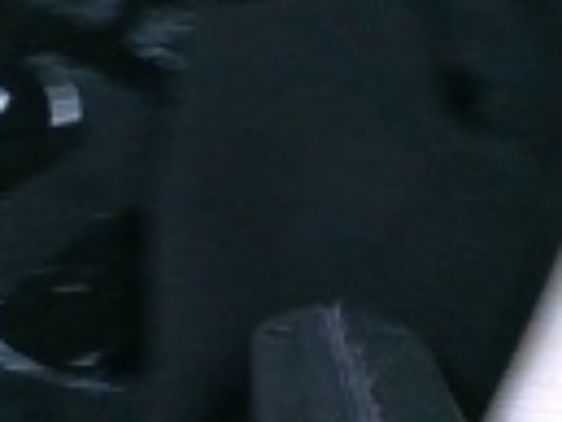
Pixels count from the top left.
pixel (490, 154) distance to camera: 4.9 in
pixel (250, 41) depth from viewpoint: 5.5 in
camera range to pixel (516, 206): 4.6 in
pixel (180, 123) distance from viewpoint: 5.0 in
